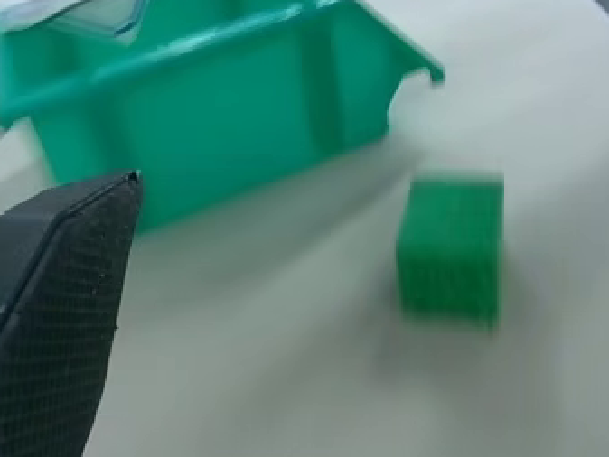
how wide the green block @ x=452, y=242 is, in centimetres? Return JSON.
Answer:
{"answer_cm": 3.2}
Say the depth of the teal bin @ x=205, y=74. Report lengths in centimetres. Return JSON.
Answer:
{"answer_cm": 26.7}
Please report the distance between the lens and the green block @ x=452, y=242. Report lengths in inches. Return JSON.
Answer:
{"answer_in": 8.8}
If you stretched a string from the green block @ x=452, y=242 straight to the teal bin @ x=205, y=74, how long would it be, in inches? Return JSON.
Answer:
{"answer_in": 4.4}
